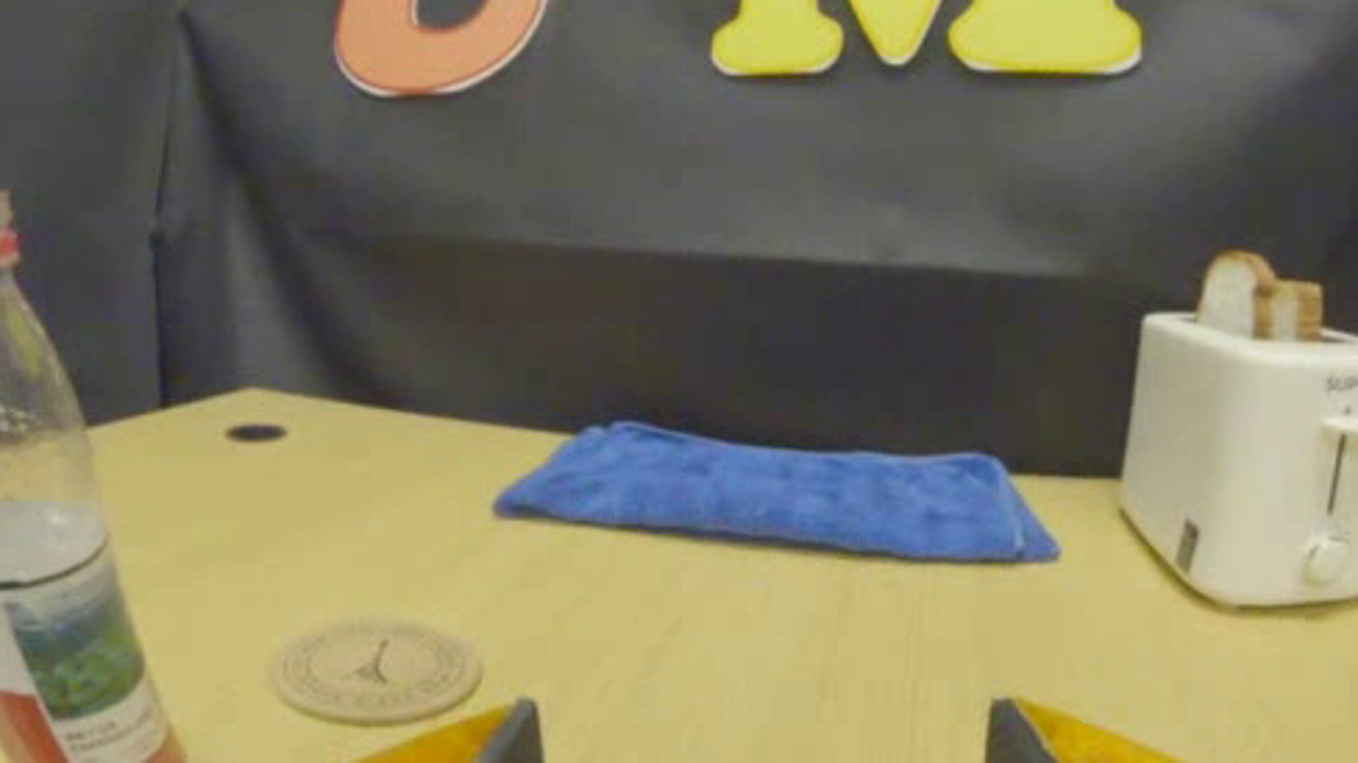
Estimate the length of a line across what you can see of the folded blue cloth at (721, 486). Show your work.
Actual span ≈ 35.2 cm
Edge pixels: (536, 469), (1035, 516)
Apparent span = √((1035 - 536)² + (516 - 469)²) = 501 px
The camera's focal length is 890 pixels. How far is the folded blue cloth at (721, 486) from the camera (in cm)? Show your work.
Depth = focal length × actual span / apparent span = 890 × 35.2 / 501 = 62.5 cm
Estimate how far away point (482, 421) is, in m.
0.823
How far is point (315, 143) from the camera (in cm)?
84.0
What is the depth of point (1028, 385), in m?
0.682
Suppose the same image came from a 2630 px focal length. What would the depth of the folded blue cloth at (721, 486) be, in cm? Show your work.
Depth = focal length × actual span / apparent span = 2630 × 35.2 / 501 = 184.8 cm
